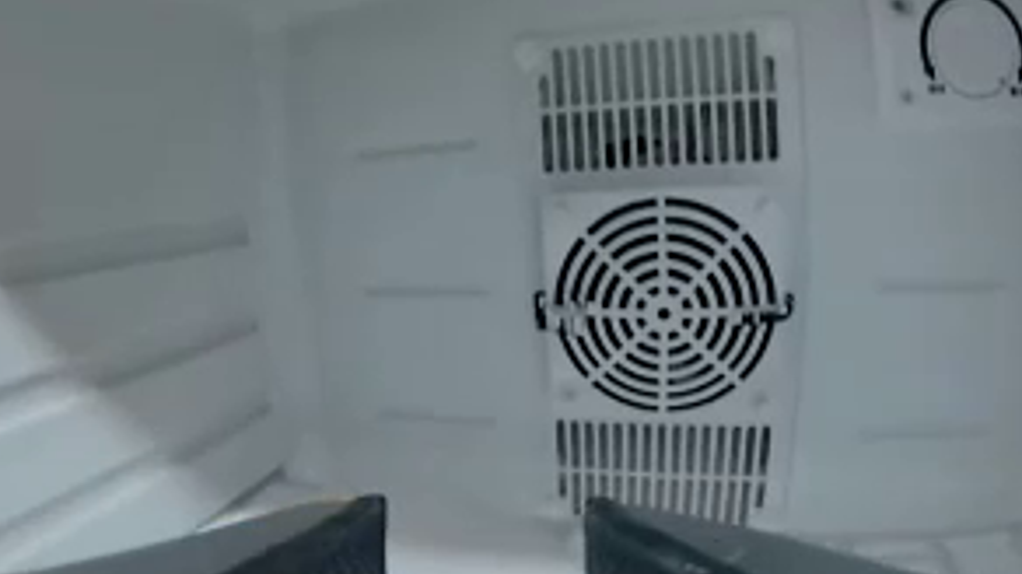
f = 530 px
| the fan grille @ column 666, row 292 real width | 8 centimetres |
